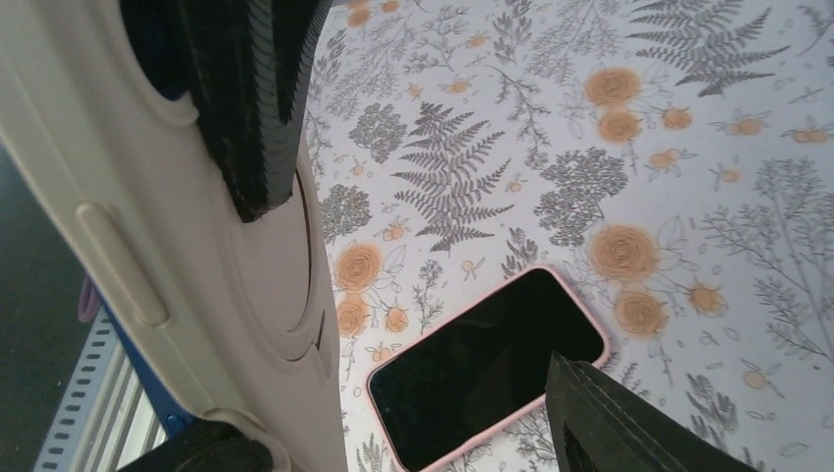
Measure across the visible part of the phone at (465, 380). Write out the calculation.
Real size: about 15.1 cm
Edges: (386, 433), (581, 304)
Size in the image = sqrt((581 - 386)^2 + (433 - 304)^2) = 234 px
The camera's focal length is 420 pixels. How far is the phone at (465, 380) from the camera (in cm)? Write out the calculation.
Depth = focal length * real size / size in the image = 420 * 15.1 / 234 = 27.1 cm
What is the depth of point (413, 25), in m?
0.45
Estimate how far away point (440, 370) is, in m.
0.28
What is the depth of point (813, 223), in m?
0.25
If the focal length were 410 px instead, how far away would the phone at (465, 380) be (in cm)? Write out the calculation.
Depth = focal length * real size / size in the image = 410 * 15.1 / 234 = 26.5 cm
